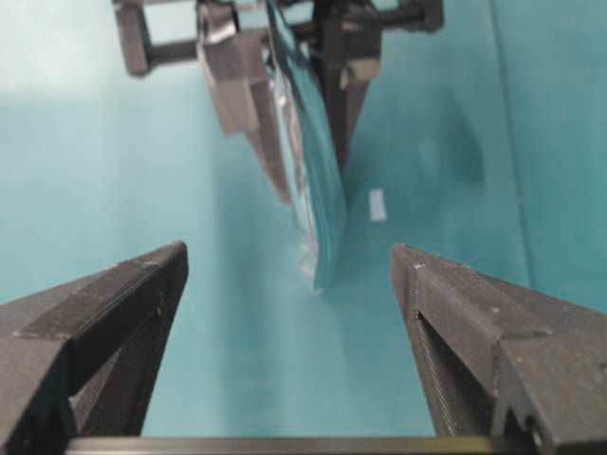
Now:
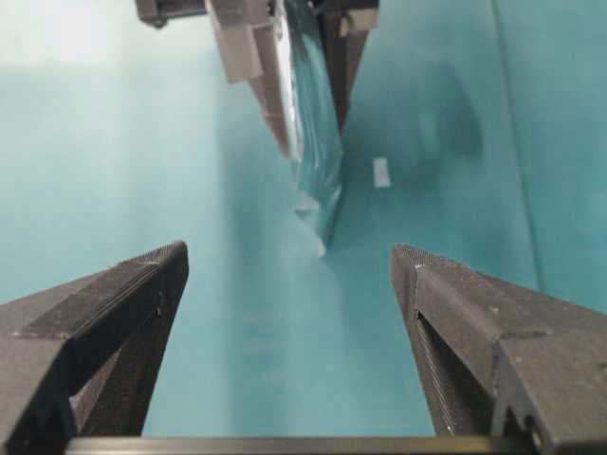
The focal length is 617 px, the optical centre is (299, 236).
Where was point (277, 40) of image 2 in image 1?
[275, 94]
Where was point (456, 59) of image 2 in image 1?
[457, 84]
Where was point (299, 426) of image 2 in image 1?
out of view
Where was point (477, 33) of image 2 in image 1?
[478, 57]
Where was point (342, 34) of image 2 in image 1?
[342, 86]
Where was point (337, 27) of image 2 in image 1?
[336, 79]
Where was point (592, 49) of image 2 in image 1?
[595, 74]
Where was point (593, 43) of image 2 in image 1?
[596, 67]
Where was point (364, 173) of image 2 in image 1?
[362, 204]
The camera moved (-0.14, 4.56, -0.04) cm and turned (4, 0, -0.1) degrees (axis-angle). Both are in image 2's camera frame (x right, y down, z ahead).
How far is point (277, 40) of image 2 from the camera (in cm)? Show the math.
Same point in image 1: (275, 94)
Lens distortion: small
Without the rotation = (275, 94) rotated by (-4, 0, 0.1) degrees = (276, 139)
Shift in y = 139 − 40 = 99 px
Pixels from centre = 139 − 236 = -97 px
Depth = (focal length × move down − pixels from centre × move ahead) / shift = (617 × 4.56 − (-97) × (-0.04)) / 99 = (2813.52 − 3.88) / 99 = 2809.64 / 99 = 28.4 cm
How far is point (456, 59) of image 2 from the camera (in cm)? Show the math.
Same point in image 1: (457, 84)
Lens distortion: small
Without the rotation = (457, 84) rotated by (-4, 0, 0.1) degrees = (455, 129)
Shift in y = 129 − 59 = 70 px
Pixels from centre = 129 − 236 = -107 px
Depth = (focal length × move down − pixels from centre × move ahead) / shift = (617 × 4.56 − (-107) × (-0.04)) / 70 = (2813.52 − 4.28) / 70 = 2809.24 / 70 = 40.1 cm
